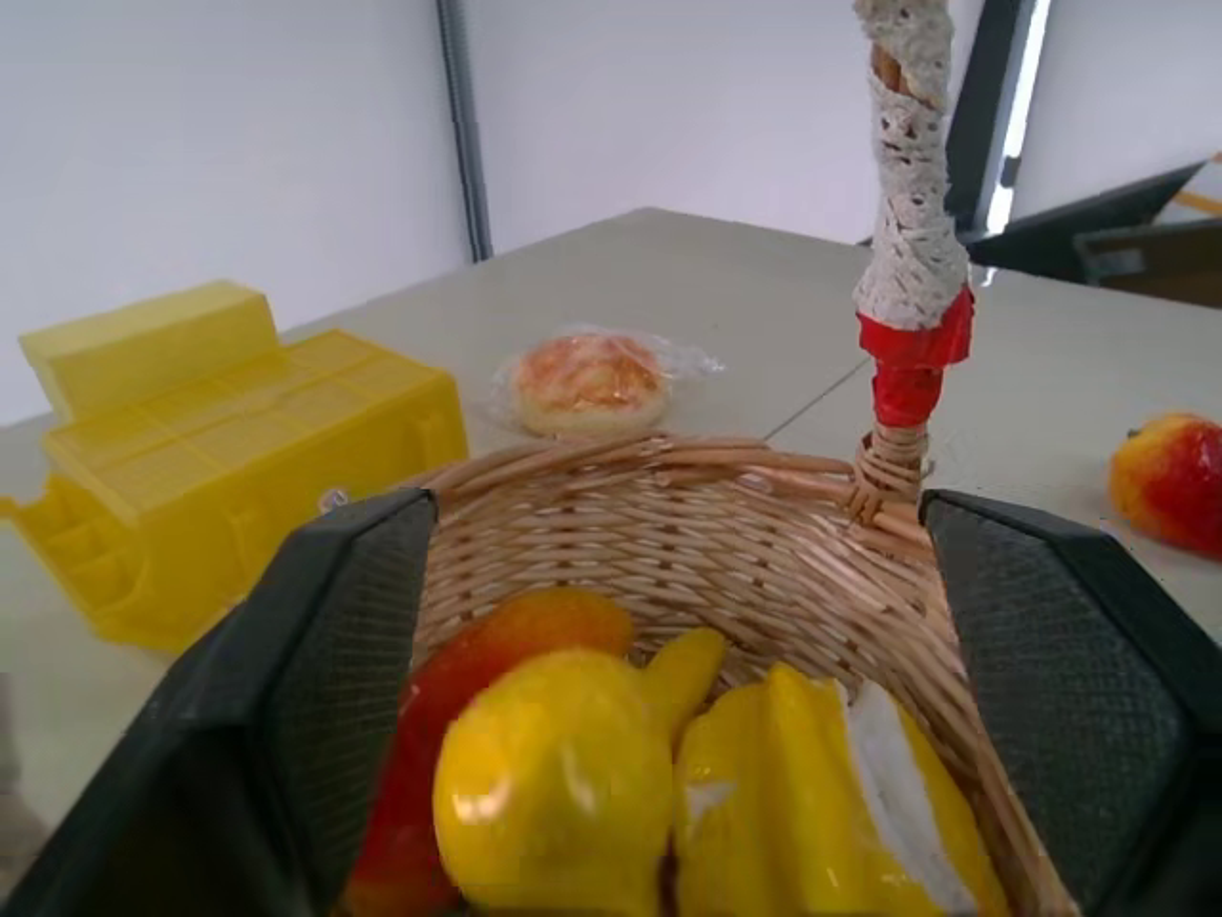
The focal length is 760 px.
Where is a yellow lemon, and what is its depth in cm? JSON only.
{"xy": [554, 803], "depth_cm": 15.3}
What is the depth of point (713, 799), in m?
0.182
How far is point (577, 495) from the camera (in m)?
0.237
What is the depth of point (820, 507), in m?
0.211
